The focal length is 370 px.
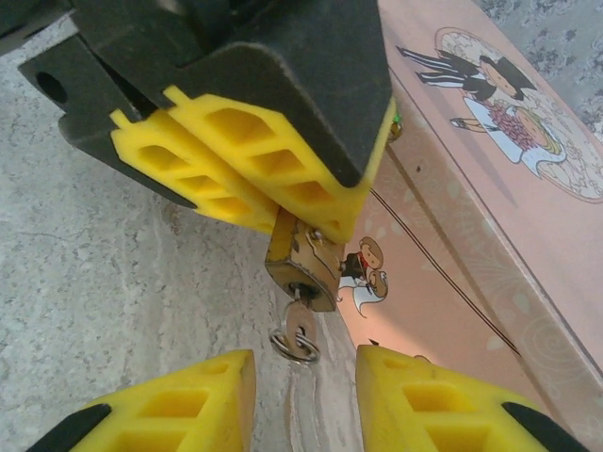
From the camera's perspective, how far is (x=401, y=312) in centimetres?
14.1

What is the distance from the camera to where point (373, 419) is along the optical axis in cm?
7.3

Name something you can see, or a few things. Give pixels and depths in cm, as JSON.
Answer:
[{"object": "key", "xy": [301, 327], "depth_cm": 9.7}]

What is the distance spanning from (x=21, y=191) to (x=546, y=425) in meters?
0.17

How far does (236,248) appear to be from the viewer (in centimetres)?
16.3

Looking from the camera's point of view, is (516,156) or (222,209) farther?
(516,156)

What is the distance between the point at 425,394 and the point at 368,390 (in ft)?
0.04

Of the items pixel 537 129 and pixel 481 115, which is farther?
pixel 537 129

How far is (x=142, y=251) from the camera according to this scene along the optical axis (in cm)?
14.2

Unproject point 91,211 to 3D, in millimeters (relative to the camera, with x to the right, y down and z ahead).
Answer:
(-81, -6, 141)

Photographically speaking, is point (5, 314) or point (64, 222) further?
point (64, 222)

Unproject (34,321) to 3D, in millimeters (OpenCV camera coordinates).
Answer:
(-84, 30, 114)

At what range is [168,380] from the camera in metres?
0.07

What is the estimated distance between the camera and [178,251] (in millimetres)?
149

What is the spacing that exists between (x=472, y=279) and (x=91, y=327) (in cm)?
12.4

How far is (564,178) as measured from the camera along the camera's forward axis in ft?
0.52

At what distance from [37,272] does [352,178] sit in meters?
0.11

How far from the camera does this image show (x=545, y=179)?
0.481ft
